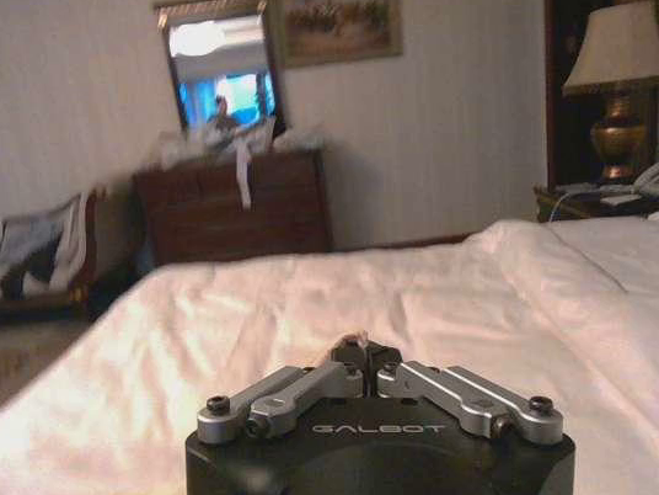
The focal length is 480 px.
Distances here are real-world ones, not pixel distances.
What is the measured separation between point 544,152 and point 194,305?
296.8cm

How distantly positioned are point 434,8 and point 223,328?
9.459 feet

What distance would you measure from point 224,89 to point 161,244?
1.13m

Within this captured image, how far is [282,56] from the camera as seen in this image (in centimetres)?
324.0

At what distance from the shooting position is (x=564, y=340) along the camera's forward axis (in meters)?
0.84

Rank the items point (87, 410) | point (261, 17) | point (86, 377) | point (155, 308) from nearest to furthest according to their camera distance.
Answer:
point (87, 410) → point (86, 377) → point (155, 308) → point (261, 17)

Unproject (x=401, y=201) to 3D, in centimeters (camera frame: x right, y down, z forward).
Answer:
(52.6, -33.8, 351.9)

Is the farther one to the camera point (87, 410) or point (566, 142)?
point (566, 142)

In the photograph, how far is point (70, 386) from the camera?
3.069 ft

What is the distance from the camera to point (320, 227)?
3.04 meters

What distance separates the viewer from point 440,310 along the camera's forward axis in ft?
3.48

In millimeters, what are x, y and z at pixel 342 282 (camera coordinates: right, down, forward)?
(35, 96, 1323)

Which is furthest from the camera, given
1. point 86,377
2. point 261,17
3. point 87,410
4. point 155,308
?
point 261,17

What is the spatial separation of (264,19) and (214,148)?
0.95 m

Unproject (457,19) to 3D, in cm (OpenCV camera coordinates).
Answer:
(86.2, -153.3, 318.8)

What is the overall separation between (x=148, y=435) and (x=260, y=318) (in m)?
0.44

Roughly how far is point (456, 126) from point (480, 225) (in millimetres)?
752

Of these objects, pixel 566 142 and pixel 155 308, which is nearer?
pixel 155 308

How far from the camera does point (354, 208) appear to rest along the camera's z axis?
3.54 metres

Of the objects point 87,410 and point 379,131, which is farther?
point 379,131

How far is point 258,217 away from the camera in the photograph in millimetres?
3031

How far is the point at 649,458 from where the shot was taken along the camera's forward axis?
558 mm

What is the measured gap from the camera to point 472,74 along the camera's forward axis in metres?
3.28
